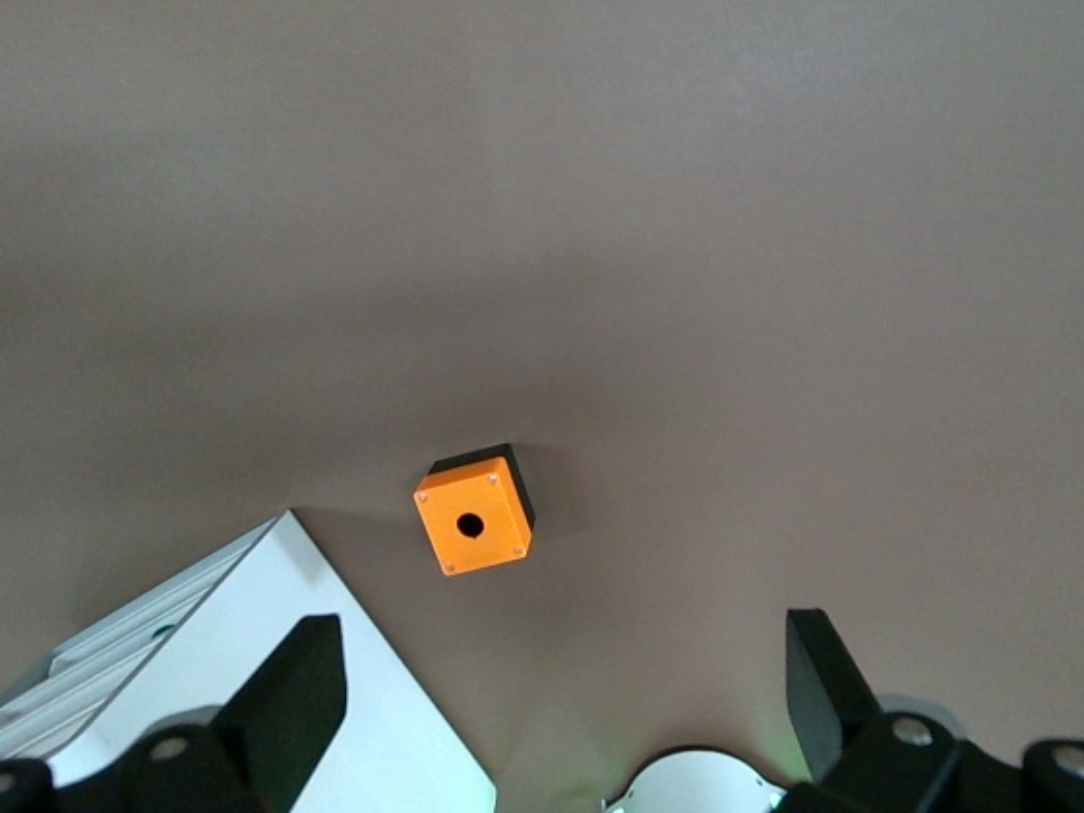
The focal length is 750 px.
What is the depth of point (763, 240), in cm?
59.2
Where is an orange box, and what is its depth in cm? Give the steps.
Location: (471, 498)
Opposite edges: (462, 456), (489, 565)
Size in the image = √((489 - 462)² + (565 - 456)²) = 112 px
True size ≈ 9.2 cm
Depth = focal length × true size / size in the image = 750 × 9.2 / 112 = 61.6 cm
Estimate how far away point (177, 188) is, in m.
0.598
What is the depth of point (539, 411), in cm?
63.6
